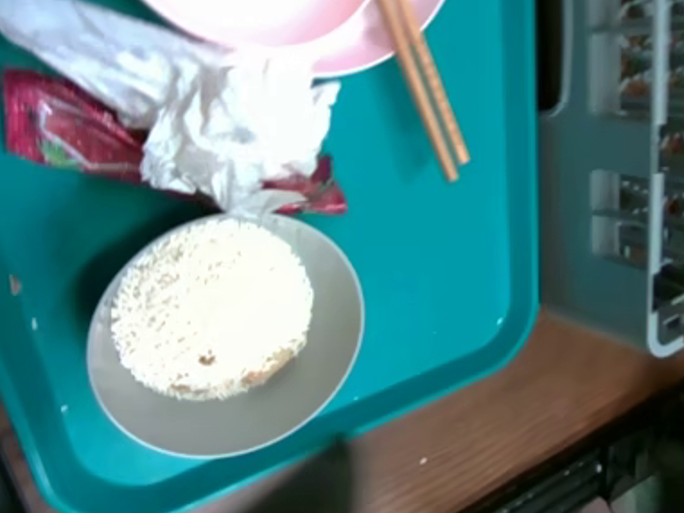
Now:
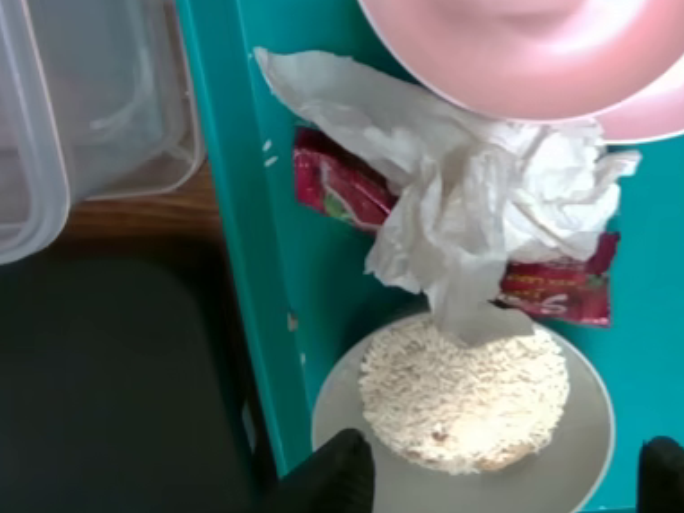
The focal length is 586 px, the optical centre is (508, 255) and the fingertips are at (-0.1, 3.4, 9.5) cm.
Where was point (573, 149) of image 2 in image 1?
[293, 77]
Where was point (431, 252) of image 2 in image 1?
[202, 154]
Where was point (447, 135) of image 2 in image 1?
[190, 64]
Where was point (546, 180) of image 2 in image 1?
[280, 99]
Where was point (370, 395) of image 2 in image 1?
[126, 340]
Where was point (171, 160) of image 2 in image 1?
out of view
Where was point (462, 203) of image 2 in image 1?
[223, 110]
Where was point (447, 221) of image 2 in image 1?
[212, 126]
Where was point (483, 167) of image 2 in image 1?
[240, 77]
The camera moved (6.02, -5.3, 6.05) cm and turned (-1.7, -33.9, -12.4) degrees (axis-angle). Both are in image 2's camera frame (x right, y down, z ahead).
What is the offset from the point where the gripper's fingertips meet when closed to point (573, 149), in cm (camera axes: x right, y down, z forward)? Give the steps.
In image 1: (293, 77)
Lens distortion: small
With the camera's turn undone = (293, 77) rotated by (1.7, 33.9, 12.4) degrees = (694, 57)
Disparity in x = 694 − 573 = 121 px
Pixels from centre = 694 − 508 = 186 px
Depth = (focal length × move right − pixels from centre × move ahead) ÷ disparity = (586 × 6.02 − 186 × 6.05) ÷ 121 = (3527.72 − 1125.3) ÷ 121 = 2402.42 ÷ 121 = 19.9 cm
Right of the camera = (x − centre x) × depth ÷ focal length = (573 − 508) × 19.9 ÷ 586 = 2.2 cm
Down from the camera = (y − centre y) × depth ÷ focal length = (149 − 255) × 19.9 ÷ 586 = -3.6 cm
Offset = (right, down, depth) − fingertips = (2.2, -3.6, 19.9) − (-0.1, 3.4, 9.5) = (2.3, -7.0, 10.4) cm
Would the fingertips close on that exact spot? no
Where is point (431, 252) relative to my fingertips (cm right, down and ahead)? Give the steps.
In image 1: (202, 154)
Lens distortion: small
With the camera's turn undone = (202, 154) rotated by (1.7, 33.9, 12.4) degrees = (597, 125)
Disparity in x = 597 − 431 = 166 px
Pixels from centre = 597 − 508 = 89 px
Depth = (focal length × move right − pixels from centre × move ahead) ÷ disparity = (586 × 6.02 − 89 × 6.05) ÷ 166 = (3527.72 − 538.45) ÷ 166 = 2989.27 ÷ 166 = 18.0 cm
Right of the camera = (x − centre x) × depth ÷ focal length = (431 − 508) × 18.0 ÷ 586 = -2.4 cm
Down from the camera = (y − centre y) × depth ÷ focal length = (252 − 255) × 18.0 ÷ 586 = -0.1 cm
Offset = (right, down, depth) − fingertips = (-2.4, -0.1, 18.0) − (-0.1, 3.4, 9.5) = (-2.3, -3.5, 8.5) cm
Would the fingertips close on that exact spot? no
